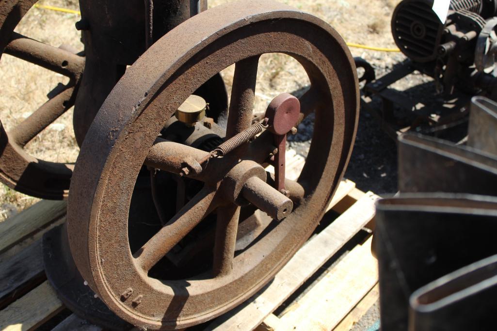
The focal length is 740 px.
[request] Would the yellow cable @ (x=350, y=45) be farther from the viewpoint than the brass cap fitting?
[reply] yes
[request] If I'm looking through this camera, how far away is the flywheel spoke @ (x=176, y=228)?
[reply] 43.2 inches
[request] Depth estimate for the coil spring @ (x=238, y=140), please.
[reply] 42.4 inches
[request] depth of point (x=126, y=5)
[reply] 43.9 inches
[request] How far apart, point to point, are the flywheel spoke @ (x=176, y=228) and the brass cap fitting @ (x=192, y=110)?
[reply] 7.3 inches
